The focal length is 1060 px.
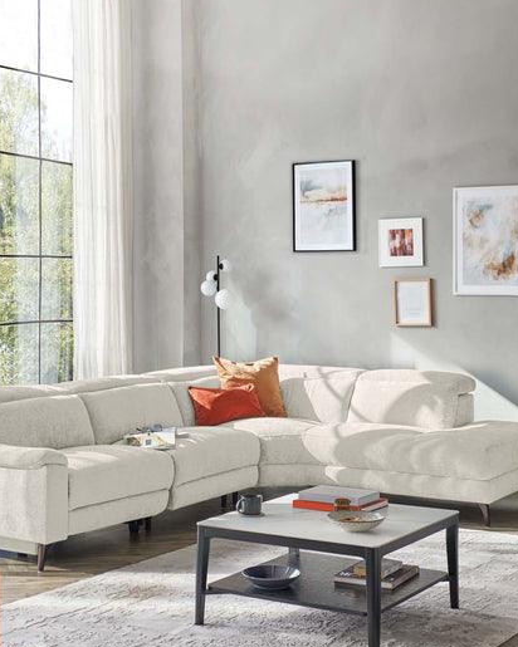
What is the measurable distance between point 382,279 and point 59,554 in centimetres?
349

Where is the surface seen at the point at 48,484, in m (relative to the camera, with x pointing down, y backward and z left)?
(0.80, -5.18, 1.04)

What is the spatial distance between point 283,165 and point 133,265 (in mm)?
1525

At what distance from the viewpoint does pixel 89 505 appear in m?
5.46

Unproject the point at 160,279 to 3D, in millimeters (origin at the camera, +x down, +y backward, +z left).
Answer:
(-369, -8859, 829)

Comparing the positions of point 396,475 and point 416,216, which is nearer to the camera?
point 396,475

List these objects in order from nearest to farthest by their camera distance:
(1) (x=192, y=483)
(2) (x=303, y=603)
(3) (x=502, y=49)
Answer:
(2) (x=303, y=603), (1) (x=192, y=483), (3) (x=502, y=49)

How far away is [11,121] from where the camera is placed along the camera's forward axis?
7.62 meters

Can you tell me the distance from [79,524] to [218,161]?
418 cm

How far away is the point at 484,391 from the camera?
25.0ft

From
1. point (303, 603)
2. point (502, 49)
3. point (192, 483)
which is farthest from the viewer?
point (502, 49)

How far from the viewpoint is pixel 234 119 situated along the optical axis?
8.68m

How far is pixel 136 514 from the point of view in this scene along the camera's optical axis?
19.0ft

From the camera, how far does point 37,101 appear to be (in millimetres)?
7893

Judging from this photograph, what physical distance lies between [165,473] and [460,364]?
272 centimetres

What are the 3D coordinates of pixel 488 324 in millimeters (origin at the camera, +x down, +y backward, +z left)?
(10, -7593, -1639)

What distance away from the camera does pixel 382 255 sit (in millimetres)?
8012

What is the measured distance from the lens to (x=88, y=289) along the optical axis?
325 inches

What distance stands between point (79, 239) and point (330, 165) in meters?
2.02

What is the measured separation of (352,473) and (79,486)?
1998mm

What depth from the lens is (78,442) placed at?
6.28m

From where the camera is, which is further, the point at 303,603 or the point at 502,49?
the point at 502,49

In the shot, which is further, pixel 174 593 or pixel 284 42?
pixel 284 42
